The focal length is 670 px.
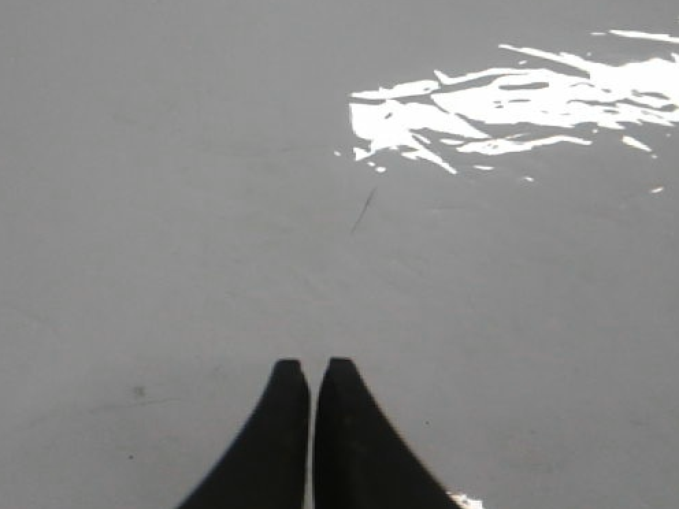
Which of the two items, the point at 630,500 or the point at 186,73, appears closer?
the point at 630,500

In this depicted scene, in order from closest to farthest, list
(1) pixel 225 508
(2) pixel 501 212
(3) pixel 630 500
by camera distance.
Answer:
(1) pixel 225 508 → (3) pixel 630 500 → (2) pixel 501 212

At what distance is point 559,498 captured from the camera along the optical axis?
179 millimetres

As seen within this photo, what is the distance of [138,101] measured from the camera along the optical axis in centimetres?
21.4

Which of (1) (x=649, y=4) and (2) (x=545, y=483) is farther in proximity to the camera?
(1) (x=649, y=4)

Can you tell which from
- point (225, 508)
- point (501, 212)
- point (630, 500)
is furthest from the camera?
point (501, 212)

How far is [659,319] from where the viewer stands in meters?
0.190

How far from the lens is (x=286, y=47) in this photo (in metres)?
0.216

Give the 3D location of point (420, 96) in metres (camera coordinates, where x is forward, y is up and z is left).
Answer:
(0.210, 0.050, -0.026)

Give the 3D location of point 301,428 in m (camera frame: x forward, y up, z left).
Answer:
(0.090, -0.023, 0.005)

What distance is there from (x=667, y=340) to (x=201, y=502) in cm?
15.4

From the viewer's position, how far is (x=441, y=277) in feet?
0.641

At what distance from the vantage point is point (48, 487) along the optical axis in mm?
185

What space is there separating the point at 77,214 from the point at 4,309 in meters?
0.035

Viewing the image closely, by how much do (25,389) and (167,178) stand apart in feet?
0.239

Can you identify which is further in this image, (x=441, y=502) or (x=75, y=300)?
(x=75, y=300)

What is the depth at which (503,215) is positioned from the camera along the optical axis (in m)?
0.199

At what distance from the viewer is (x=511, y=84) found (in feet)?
0.692

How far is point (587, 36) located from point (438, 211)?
0.249ft

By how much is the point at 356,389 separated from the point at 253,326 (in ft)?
0.315

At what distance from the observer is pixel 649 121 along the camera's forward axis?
20.6 cm

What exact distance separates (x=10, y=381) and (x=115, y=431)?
3.5 centimetres

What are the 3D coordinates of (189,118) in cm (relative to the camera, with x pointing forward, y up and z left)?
(21.2, 4.3, 4.8)
